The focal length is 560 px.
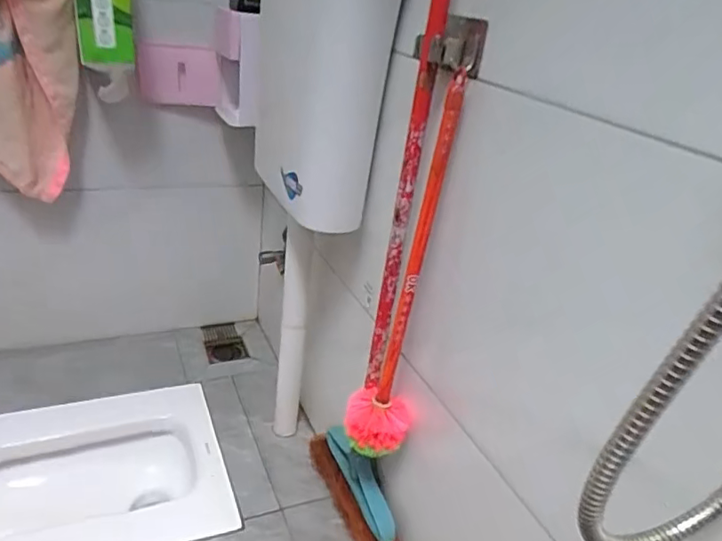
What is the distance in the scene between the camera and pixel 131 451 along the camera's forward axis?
117.4 centimetres

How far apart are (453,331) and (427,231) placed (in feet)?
0.490

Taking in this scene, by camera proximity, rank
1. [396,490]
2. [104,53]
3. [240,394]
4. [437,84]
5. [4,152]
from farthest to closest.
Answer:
[240,394], [4,152], [104,53], [396,490], [437,84]

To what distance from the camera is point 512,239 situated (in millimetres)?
683

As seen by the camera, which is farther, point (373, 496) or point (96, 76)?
point (96, 76)

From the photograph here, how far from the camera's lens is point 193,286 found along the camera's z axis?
1.591 m

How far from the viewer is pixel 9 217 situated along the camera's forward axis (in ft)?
3.924

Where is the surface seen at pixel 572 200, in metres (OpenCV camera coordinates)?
(0.237, -0.078, 0.633)

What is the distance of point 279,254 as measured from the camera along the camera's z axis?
1257 millimetres

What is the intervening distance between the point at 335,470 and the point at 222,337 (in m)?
0.633

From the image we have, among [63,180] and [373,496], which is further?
[63,180]

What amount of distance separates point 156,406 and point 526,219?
929mm

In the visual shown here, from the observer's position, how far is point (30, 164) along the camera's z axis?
42.65 inches

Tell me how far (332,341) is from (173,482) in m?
0.418

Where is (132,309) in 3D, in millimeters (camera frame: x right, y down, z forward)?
(-615, 104, 1517)

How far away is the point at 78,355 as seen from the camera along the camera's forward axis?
1.291 metres

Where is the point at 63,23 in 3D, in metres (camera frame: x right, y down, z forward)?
(-0.483, -0.401, 0.914)

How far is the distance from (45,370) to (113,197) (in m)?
0.410

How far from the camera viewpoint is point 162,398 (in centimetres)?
126.1

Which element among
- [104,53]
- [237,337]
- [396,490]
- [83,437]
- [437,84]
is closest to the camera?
[437,84]

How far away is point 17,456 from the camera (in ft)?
3.661

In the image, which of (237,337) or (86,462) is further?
(237,337)

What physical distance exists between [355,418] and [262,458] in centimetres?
42.0
